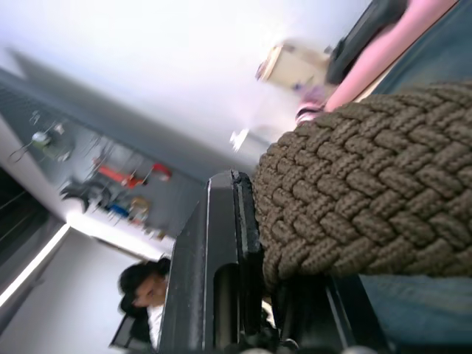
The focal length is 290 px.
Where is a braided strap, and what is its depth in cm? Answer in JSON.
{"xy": [363, 191], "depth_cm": 5.8}
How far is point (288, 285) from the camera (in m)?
0.060
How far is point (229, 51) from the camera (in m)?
0.805
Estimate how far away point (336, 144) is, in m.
0.062
